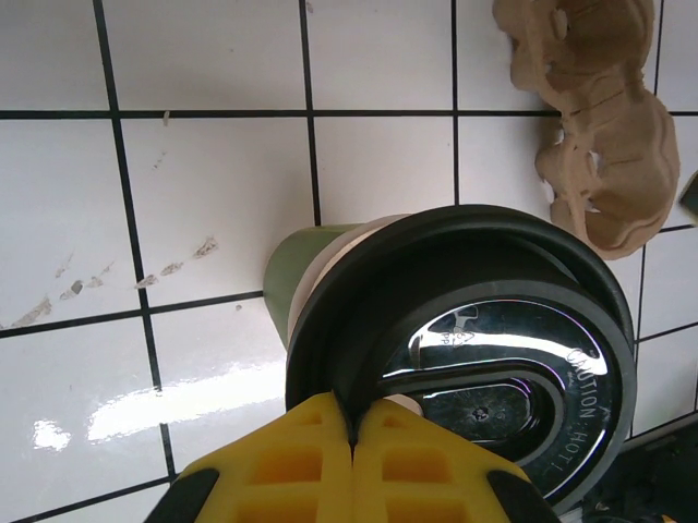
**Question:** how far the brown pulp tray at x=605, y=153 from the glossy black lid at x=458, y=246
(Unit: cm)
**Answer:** 29.7 centimeters

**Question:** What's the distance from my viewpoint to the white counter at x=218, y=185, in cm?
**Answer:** 23.2 centimeters

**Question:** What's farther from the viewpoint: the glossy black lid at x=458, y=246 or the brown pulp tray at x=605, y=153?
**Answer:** The brown pulp tray

